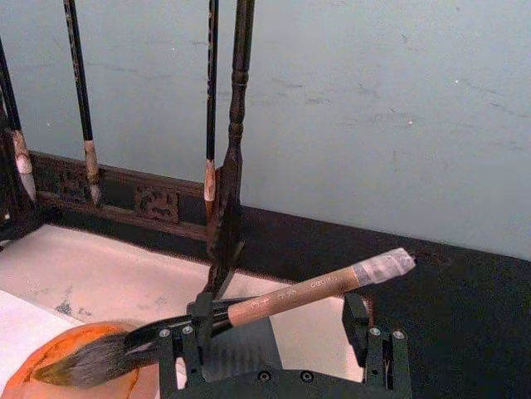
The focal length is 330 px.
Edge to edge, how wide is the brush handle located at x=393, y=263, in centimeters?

Roughly 1.3 cm.

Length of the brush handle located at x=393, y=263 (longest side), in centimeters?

Around 11.3 cm, longest side.

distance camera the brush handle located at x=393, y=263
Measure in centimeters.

The camera is 18.4 cm from the brush handle located at x=393, y=263.

